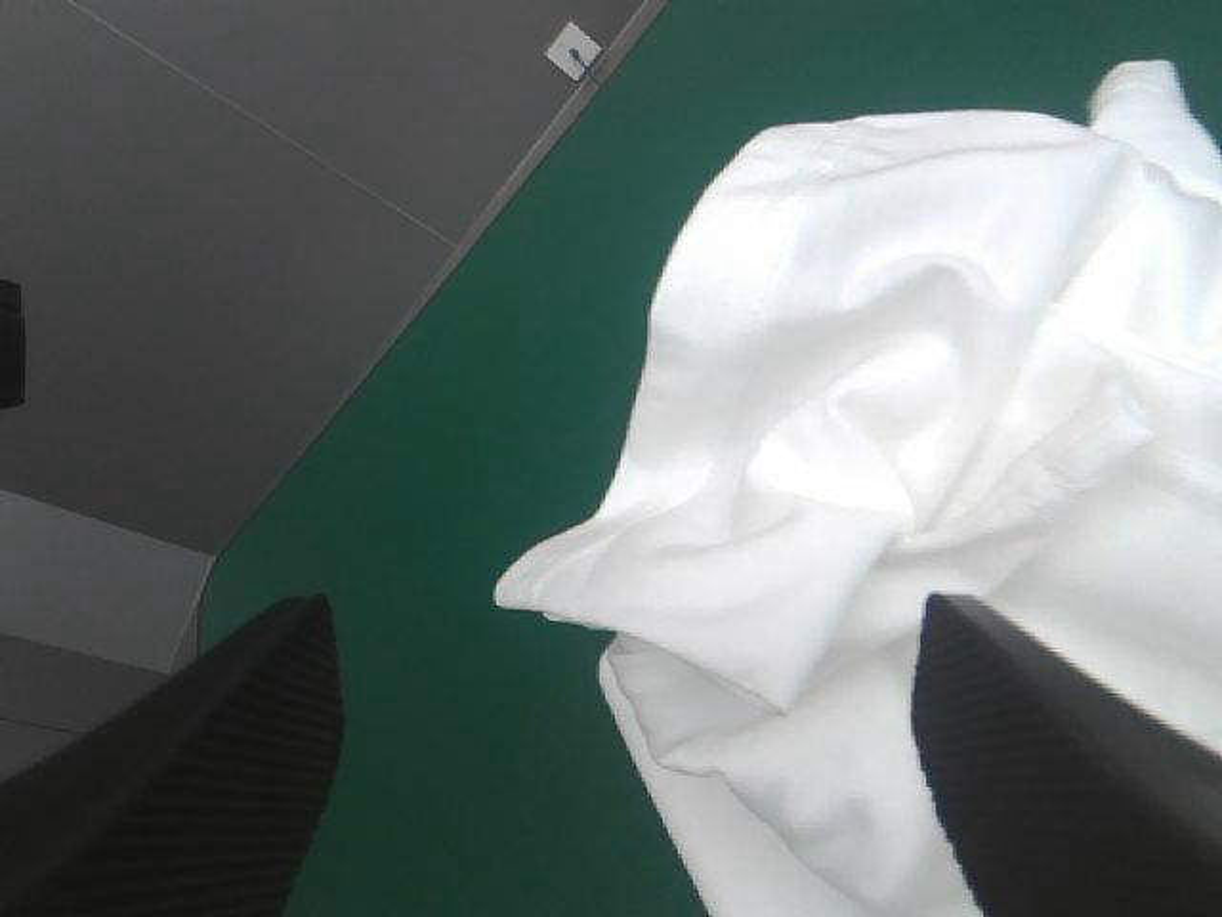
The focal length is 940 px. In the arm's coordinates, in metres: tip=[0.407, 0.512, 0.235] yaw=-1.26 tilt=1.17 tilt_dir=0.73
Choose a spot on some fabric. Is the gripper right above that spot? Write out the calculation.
Fabric: at (936, 354)
Spot straight below the gripper: (1049, 851)
Offset right in the image ≈ 0.019 m, ignoring height (the point only appears left of the landing spot because of the viewpoint)
Offset up in the image ≈ 0.097 m
Image right, in the arm's axes = (cos(yaw), sin(yaw)) = (cos(-1.26), sin(-1.26)) = (0.306, -0.952)
Image up, in the arm's axes = (-sin(yaw), cos(yaw)) = (0.952, 0.306)
Move = offset right × image right + offset up × image up = 0.019 × (0.306, -0.952) + 0.097 × (0.952, 0.306) = (0.098, 0.012) m
Target = tip + move = (0.407, 0.512) + (0.098, 0.012) = (0.505, 0.524) m
Distance to move = √(0.098² + 0.012²) = 0.099 m
Lined up (within 0.02 m)? 0.099 ≥ 0.02, so no
